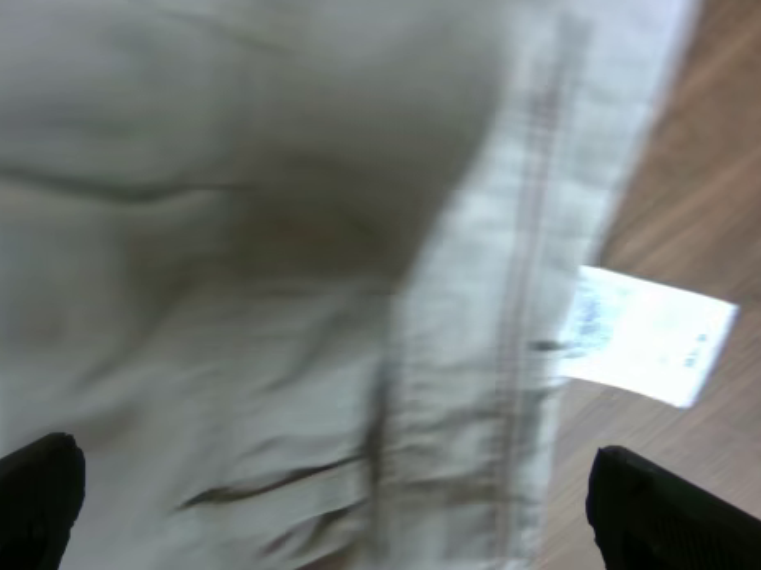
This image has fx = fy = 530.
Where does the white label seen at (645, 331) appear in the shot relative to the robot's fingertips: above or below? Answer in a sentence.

In the shot, the white label seen at (645, 331) is above the robot's fingertips.

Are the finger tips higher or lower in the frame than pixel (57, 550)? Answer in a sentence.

In the frame, the finger tips appear higher than pixel (57, 550).

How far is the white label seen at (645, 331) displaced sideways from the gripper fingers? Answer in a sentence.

I'd say 11.5 cm to the right.

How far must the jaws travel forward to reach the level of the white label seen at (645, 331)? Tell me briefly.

About 9.9 cm.

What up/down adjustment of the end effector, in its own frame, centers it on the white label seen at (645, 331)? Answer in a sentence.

Move the gripper 3.4 cm down.

